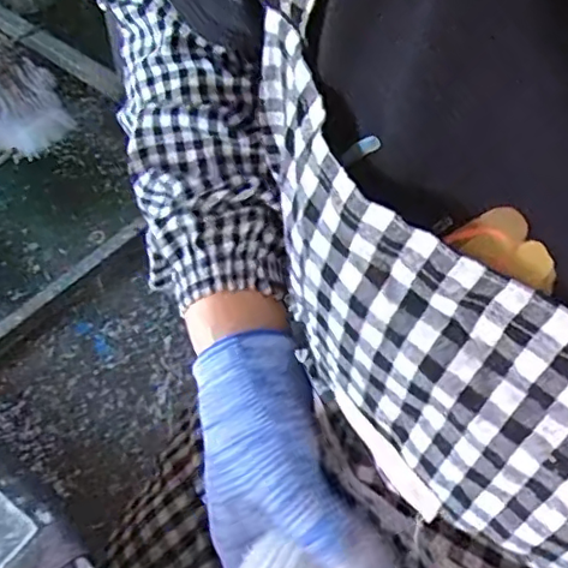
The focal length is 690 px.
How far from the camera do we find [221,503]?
1.097ft

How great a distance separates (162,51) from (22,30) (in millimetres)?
1045

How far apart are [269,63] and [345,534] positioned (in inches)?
7.81

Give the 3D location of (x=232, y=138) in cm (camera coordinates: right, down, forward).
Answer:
(-2.8, -7.9, 37.1)

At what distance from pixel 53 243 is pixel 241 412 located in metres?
1.184

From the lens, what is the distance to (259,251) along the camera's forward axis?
0.366m

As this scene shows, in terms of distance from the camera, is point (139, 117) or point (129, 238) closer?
point (139, 117)

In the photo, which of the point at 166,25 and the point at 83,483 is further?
the point at 83,483

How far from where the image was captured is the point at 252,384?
1.082 feet

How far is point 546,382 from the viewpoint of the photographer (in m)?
0.204

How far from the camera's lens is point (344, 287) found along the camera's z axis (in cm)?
23.8

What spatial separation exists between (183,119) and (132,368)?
92.9 centimetres

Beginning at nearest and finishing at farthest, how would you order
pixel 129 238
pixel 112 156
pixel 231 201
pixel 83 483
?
pixel 231 201, pixel 83 483, pixel 129 238, pixel 112 156

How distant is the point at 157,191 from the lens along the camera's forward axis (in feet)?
1.209

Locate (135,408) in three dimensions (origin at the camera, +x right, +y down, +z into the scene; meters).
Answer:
(-0.251, 0.209, 1.183)

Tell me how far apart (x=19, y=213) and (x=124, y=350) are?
0.404 meters

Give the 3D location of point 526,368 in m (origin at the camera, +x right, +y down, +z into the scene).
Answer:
(0.073, 0.025, 0.207)

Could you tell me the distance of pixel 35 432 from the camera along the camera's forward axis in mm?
1172

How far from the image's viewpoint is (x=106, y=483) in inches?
43.71

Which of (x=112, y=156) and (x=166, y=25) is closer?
(x=166, y=25)

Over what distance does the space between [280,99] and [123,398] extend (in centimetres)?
99.2

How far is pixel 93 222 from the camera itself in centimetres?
145.4

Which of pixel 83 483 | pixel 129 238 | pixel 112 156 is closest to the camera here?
pixel 83 483
